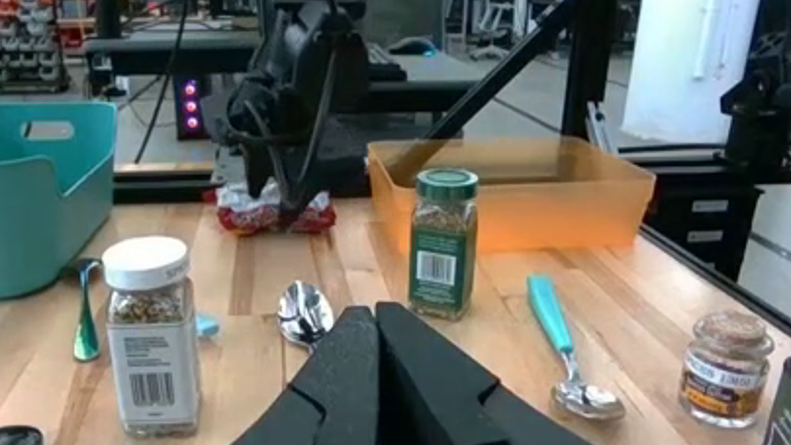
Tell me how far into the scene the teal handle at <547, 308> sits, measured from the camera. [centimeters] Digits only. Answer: 46.7
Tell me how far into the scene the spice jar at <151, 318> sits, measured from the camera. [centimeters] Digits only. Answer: 33.4
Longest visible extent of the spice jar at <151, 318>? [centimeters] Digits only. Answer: 11.2
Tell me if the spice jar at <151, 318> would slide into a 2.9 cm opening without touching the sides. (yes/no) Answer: No.
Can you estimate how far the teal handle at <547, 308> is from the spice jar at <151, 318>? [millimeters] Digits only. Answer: 290
